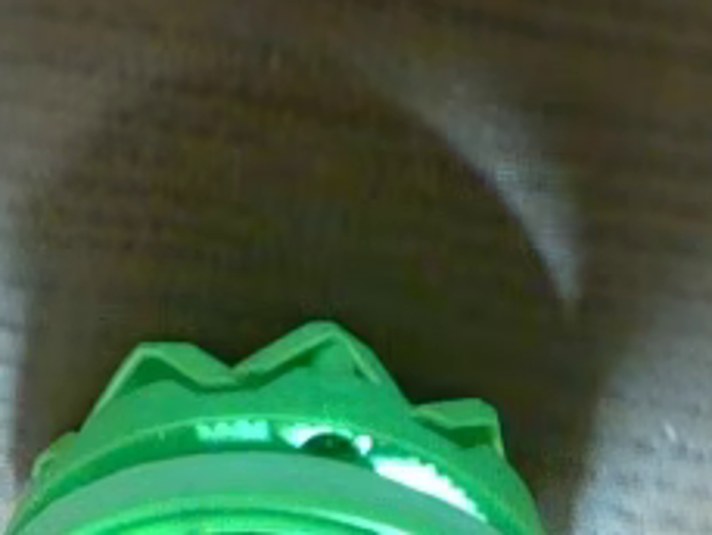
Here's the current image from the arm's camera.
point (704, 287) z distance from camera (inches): 4
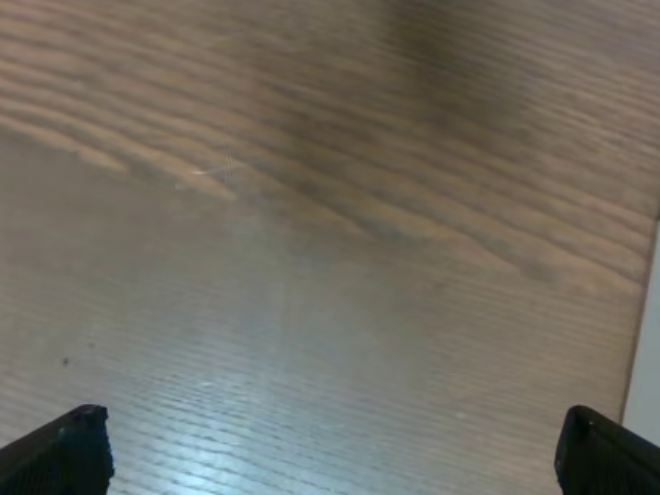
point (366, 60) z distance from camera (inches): 11
